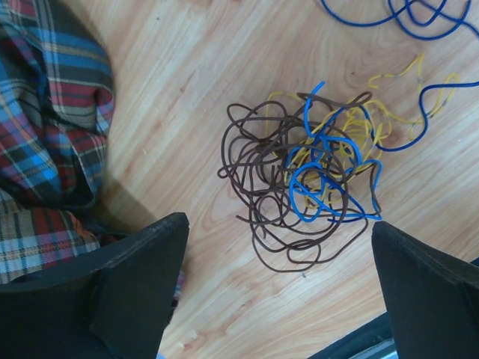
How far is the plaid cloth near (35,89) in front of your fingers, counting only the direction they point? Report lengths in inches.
4.7 in
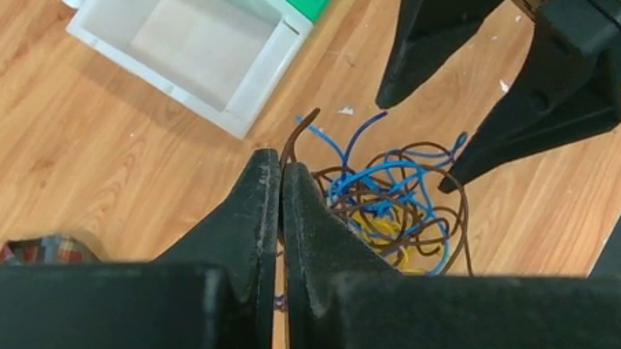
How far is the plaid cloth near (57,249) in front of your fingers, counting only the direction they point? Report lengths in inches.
5.8 in
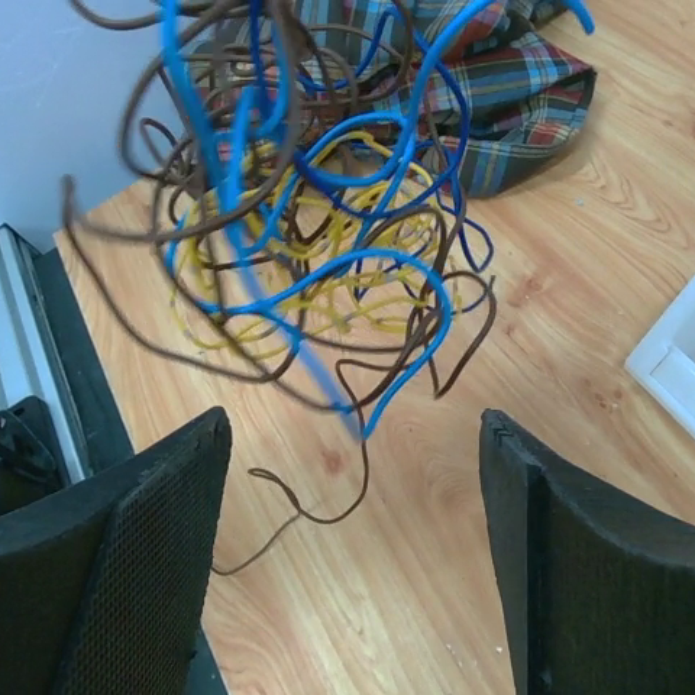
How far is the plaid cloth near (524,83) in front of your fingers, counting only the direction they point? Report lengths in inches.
13.5 in
